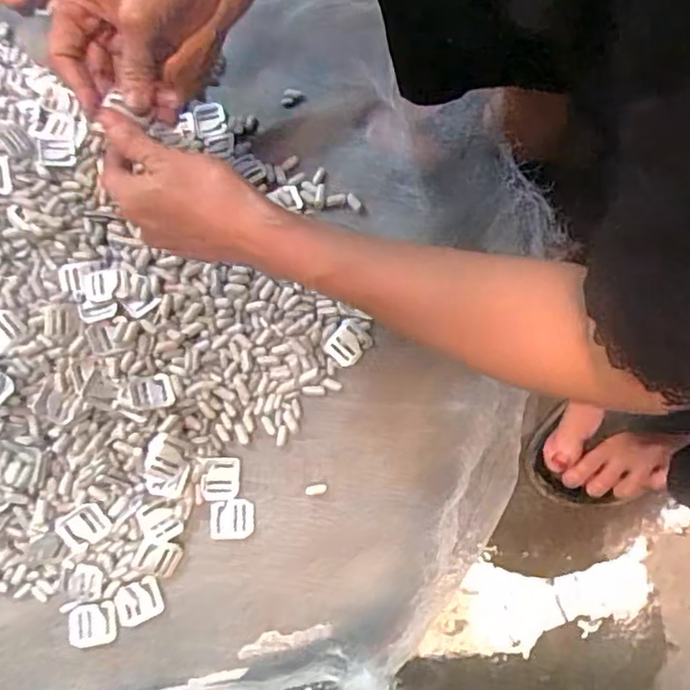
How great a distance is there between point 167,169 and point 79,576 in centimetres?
32.8

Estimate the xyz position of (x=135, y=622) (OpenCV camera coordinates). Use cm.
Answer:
(-16.5, 21.8, 49.0)

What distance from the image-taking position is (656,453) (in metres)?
0.48

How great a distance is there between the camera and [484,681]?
0.48 metres

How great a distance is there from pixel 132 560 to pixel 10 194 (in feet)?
1.06

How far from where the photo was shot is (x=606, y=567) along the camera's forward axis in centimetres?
49.3

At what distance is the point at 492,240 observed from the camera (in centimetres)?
45.3

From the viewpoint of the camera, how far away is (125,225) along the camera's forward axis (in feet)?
1.84

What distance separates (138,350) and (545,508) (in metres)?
0.35

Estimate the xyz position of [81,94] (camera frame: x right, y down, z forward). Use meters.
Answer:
(-0.159, -0.152, 0.377)

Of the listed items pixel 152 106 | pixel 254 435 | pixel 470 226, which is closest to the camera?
pixel 152 106

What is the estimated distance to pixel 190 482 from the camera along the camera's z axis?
50.8 centimetres

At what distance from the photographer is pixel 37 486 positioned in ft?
1.57

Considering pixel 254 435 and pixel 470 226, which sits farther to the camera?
pixel 254 435

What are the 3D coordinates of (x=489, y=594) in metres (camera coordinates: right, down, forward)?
(0.114, 0.197, 0.494)

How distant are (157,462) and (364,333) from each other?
0.657ft

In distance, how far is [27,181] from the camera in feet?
1.79

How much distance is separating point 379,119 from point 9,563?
49.1cm

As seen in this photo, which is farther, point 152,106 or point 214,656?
point 214,656

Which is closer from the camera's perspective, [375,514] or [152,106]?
[152,106]

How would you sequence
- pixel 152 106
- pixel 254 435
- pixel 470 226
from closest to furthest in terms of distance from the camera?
pixel 152 106 → pixel 470 226 → pixel 254 435

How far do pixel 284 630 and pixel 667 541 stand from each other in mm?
304

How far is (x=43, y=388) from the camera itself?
1.658 feet
